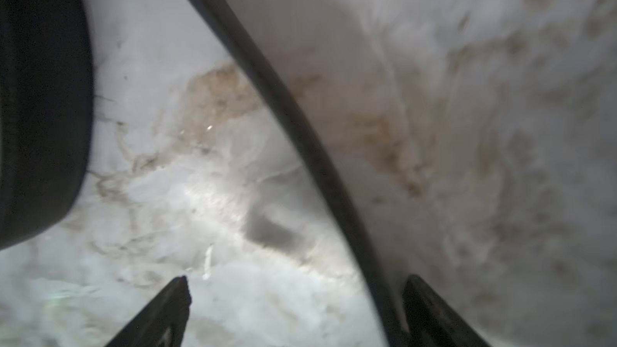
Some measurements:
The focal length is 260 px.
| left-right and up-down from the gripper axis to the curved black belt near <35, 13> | 4.1 inches left, 3.3 inches up |
